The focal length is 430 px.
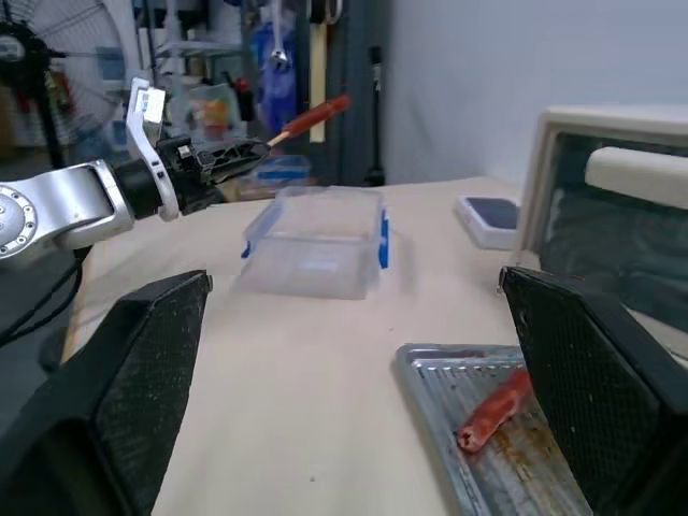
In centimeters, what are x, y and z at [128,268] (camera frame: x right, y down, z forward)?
(-24.8, 1.5, 50.2)

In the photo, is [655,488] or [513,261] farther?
[513,261]

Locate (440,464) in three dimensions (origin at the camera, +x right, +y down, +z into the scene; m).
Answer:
(0.061, 0.126, 0.255)

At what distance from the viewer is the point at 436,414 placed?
0.284 metres

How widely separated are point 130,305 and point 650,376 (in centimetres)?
8.1

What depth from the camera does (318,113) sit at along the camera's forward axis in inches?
17.18

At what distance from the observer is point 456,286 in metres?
0.486

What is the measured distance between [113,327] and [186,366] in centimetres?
2.0

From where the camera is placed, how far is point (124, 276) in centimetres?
48.0

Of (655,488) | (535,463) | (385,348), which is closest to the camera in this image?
(655,488)

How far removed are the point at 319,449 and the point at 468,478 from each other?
8.9 cm

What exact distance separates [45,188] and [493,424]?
1.152 feet

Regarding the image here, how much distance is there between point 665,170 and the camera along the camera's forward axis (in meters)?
0.278

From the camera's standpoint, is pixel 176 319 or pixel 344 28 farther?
pixel 344 28

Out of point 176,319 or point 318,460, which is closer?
point 176,319

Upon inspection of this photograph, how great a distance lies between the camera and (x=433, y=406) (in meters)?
0.291

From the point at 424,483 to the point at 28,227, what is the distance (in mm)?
314

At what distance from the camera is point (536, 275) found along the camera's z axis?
90mm

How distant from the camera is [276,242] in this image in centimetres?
42.6

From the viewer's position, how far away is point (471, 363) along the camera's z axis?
13.24 inches

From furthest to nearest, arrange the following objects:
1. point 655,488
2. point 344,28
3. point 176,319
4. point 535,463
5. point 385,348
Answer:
point 344,28 → point 385,348 → point 535,463 → point 176,319 → point 655,488

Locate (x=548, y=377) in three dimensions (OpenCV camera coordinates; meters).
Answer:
(0.040, 0.024, 0.081)

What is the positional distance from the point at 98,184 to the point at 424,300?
322 millimetres
